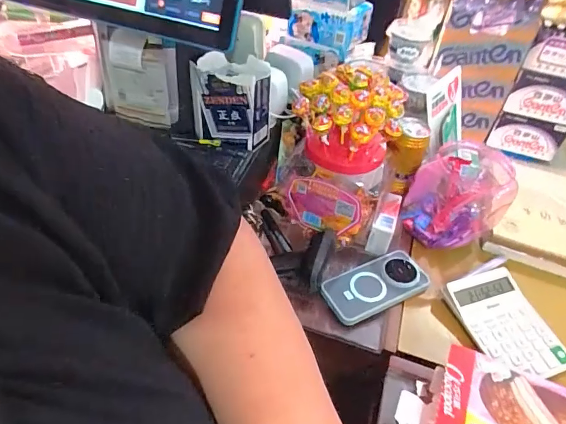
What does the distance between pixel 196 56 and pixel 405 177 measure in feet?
1.284

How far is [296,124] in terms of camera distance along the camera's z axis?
812mm

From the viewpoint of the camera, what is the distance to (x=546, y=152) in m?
2.375

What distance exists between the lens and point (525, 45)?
2.131 metres

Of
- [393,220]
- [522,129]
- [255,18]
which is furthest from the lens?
[522,129]

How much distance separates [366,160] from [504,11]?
2051 millimetres

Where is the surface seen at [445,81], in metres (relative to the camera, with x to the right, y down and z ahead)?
(0.301, -0.243, 0.762)

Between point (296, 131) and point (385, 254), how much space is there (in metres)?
0.307

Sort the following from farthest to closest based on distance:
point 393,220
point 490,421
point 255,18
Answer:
point 255,18, point 393,220, point 490,421

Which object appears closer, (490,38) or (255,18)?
(255,18)

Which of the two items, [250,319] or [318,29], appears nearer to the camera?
[250,319]

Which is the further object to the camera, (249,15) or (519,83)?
(519,83)

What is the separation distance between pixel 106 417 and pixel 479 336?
0.520m

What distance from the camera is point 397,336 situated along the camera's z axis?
588 mm

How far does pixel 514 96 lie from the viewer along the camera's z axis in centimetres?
228.6

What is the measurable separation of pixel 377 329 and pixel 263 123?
1.216 ft

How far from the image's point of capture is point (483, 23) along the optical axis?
7.086ft

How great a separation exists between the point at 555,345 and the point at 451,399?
0.239m

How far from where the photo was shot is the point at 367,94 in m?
0.525

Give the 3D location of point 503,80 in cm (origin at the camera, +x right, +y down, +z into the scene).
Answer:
(120.7, -72.0, 225.3)

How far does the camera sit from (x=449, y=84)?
30.60 inches

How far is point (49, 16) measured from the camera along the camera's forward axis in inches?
35.65

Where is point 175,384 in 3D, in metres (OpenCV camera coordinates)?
(-0.065, 0.104, 0.248)
